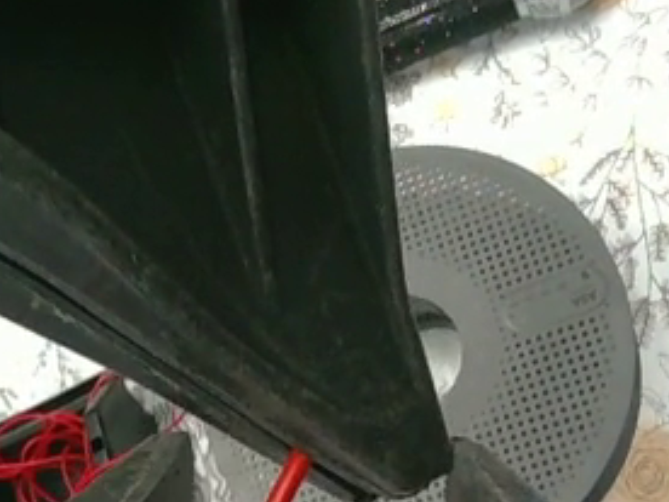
Which would the camera see as farther away: point (432, 301) or point (187, 37)?
point (432, 301)
Which is closer: point (39, 44), point (478, 217)?
point (39, 44)
What's the distance from my viewpoint to point (430, 81)? [mm] Just the number.
535
Is point (115, 64) more than 200 millimetres from where the picture was taken?
no
Give an estimate of the distance between point (115, 64) and point (430, 81). [mm] Just the number.
429
Judge whether point (195, 187) lies more than 160 millimetres away from the camera.
no
